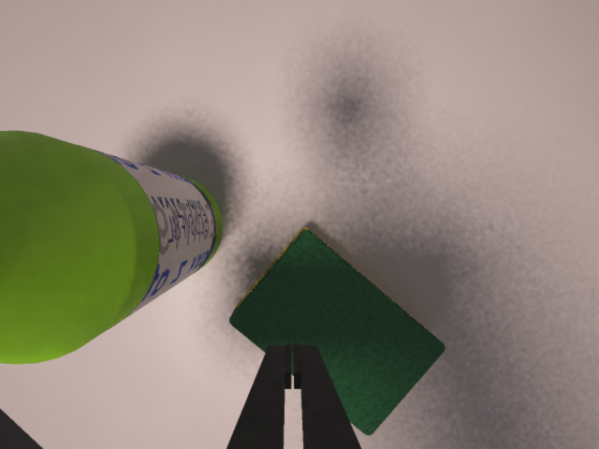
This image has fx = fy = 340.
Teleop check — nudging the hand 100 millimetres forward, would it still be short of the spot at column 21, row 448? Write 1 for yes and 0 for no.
0
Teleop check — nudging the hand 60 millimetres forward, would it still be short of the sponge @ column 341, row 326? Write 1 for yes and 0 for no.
0
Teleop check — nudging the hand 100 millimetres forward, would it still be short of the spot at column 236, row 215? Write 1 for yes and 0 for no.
0
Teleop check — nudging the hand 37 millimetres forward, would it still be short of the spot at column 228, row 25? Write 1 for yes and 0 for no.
1
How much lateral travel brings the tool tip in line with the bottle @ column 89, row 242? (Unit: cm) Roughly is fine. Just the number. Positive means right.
-4
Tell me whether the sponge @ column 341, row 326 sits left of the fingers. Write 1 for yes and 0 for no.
0
